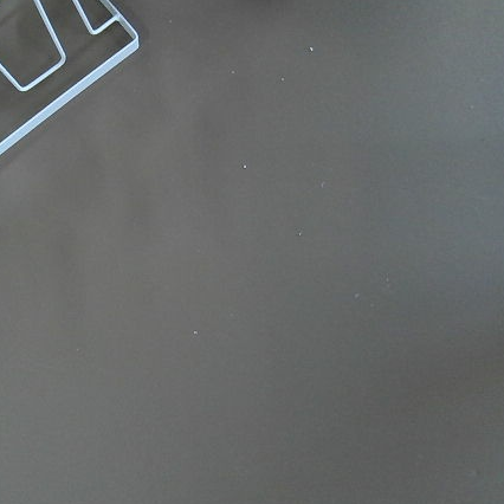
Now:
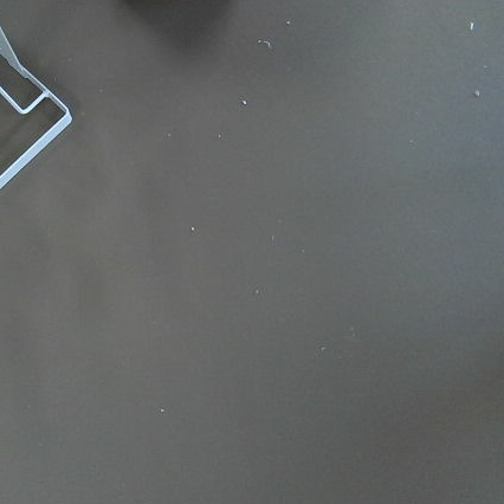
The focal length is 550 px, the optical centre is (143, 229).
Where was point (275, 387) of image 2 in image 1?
[305, 325]
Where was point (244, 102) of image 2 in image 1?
[311, 49]
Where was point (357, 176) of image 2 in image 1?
[413, 135]
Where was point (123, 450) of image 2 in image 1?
[154, 364]
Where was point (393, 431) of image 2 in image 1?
[412, 379]
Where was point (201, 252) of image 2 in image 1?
[250, 190]
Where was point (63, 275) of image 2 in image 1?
[114, 195]
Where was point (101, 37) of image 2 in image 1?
out of view
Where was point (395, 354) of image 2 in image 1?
[425, 309]
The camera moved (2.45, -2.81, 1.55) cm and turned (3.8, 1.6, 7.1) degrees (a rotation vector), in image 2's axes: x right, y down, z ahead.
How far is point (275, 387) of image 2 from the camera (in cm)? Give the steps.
In image 1: (305, 325)
Lens distortion: small
Corrected for the turn = (305, 325) rotated by (-3.8, -1.6, -7.1) degrees = (303, 342)
Shift in y = 342 - 387 = -45 px
Pixels from centre = 342 - 229 = 113 px
Depth = (focal length * move down - pixels from centre * move ahead) / shift = (550 * (-2.81) - 113 * 1.55) / (-45) = (-1545.5 - 175.15) / (-45) = -1720.65 / (-45) = 38.2 cm
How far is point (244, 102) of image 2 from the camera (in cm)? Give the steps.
In image 1: (311, 49)
Lens distortion: small
Corrected for the turn = (311, 49) rotated by (-3.8, -1.6, -7.1) degrees = (271, 72)
Shift in y = 72 - 102 = -30 px
Pixels from centre = 72 - 229 = -157 px
Depth = (focal length * move down - pixels from centre * move ahead) / shift = (550 * (-2.81) - (-157) * 1.55) / (-30) = (-1545.5 - (-243.35)) / (-30) = -1302.15 / (-30) = 43.4 cm
